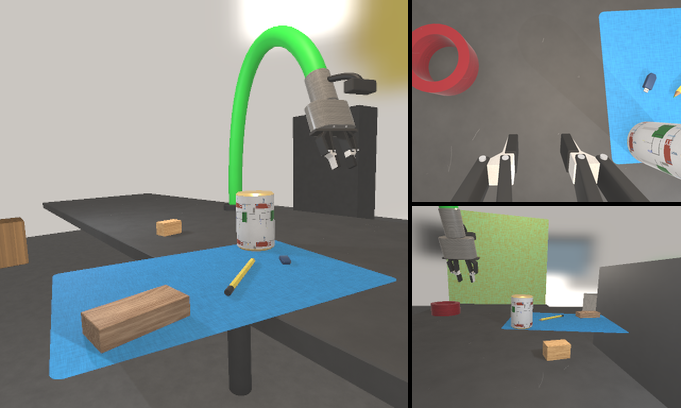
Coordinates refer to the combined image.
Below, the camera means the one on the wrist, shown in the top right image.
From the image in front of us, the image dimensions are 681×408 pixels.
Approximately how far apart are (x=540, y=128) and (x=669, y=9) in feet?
1.112

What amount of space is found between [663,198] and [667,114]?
151 millimetres

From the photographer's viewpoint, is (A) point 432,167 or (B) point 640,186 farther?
(B) point 640,186

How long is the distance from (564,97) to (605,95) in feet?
0.254

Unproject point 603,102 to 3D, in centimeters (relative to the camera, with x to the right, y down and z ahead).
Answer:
(10.3, 0.3, 30.9)

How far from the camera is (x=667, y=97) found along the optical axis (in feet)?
1.060

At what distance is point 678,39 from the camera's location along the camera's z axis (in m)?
0.335

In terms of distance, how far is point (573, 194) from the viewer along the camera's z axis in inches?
11.40

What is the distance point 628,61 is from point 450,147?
36.4 centimetres

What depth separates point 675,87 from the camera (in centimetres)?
32.6

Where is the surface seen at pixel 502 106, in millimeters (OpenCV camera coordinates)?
(-82, 10, 286)

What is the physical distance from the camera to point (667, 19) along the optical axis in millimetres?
336

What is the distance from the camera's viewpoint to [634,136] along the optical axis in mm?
287

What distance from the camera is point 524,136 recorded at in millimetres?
287

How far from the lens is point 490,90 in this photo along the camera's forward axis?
0.286 meters

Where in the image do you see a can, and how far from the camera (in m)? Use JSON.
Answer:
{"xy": [672, 150], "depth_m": 0.215}

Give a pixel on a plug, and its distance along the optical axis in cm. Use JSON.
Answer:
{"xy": [649, 82], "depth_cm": 31.3}
